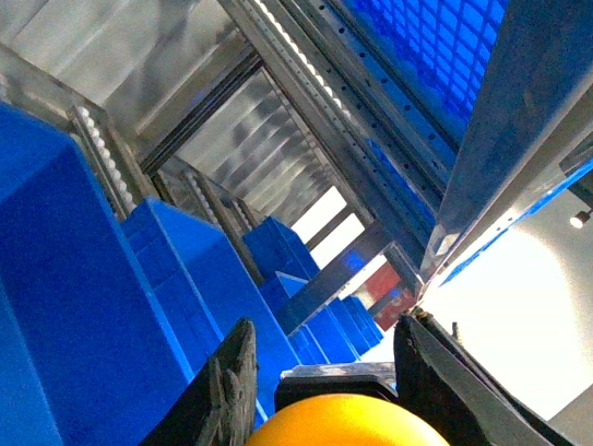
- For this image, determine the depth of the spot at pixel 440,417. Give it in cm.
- 7.5 centimetres.
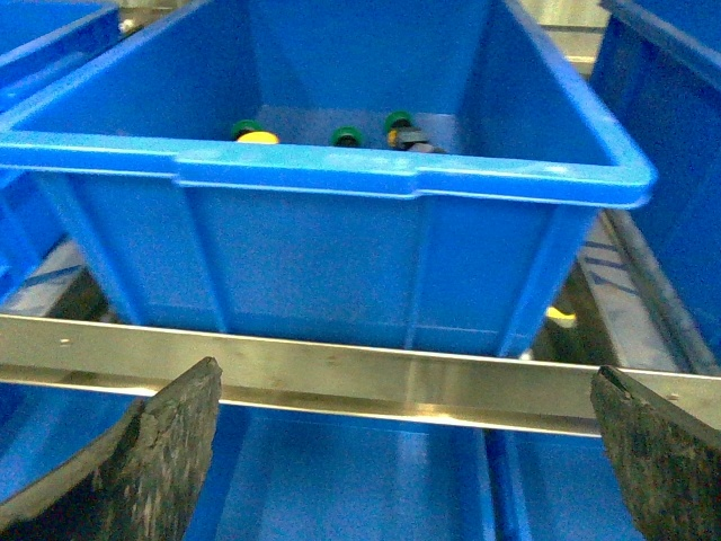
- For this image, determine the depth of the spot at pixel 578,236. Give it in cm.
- 23.3 centimetres.
